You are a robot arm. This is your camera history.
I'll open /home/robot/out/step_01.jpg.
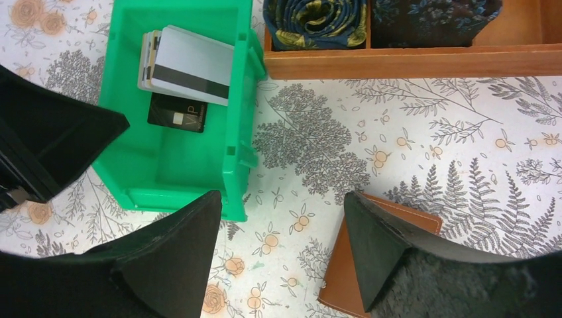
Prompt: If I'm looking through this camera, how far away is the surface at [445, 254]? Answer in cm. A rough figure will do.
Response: 7 cm

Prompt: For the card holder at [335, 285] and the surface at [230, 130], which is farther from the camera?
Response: the card holder at [335, 285]

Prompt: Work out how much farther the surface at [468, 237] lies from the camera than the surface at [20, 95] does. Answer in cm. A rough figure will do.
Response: 11 cm

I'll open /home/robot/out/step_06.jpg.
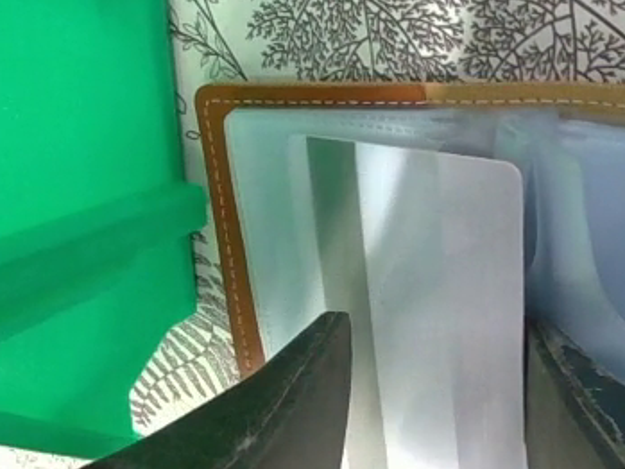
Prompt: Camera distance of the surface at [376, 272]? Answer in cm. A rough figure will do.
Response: 15 cm

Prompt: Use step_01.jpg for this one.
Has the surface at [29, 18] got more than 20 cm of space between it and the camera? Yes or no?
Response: yes

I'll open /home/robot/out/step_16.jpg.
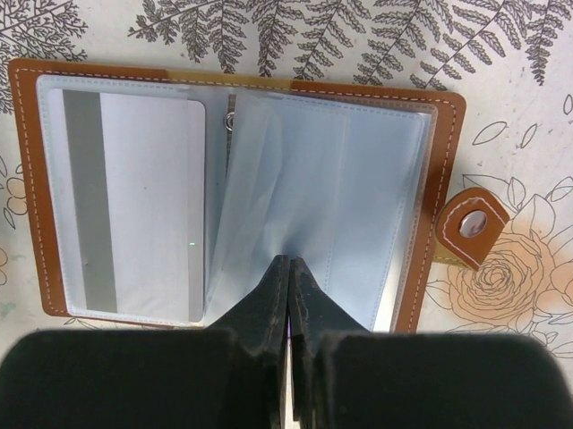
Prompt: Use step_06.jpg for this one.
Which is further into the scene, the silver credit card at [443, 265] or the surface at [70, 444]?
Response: the surface at [70, 444]

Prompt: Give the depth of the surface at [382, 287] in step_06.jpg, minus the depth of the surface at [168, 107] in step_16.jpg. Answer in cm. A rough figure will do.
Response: 2 cm

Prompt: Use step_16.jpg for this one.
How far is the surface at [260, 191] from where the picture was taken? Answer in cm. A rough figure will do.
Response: 14 cm

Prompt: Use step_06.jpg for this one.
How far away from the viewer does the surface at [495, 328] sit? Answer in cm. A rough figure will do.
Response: 14 cm

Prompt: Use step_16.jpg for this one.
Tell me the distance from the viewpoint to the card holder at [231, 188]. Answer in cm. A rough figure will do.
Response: 15 cm

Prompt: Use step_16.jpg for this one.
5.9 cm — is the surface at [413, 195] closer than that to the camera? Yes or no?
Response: no

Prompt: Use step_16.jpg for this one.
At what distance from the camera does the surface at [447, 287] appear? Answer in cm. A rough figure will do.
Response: 15 cm

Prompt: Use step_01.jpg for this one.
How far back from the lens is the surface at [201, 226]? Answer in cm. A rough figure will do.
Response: 11 cm

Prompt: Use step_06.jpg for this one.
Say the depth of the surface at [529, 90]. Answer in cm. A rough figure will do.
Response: 14 cm

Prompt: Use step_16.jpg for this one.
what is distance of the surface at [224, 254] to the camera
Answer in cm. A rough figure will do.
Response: 15 cm

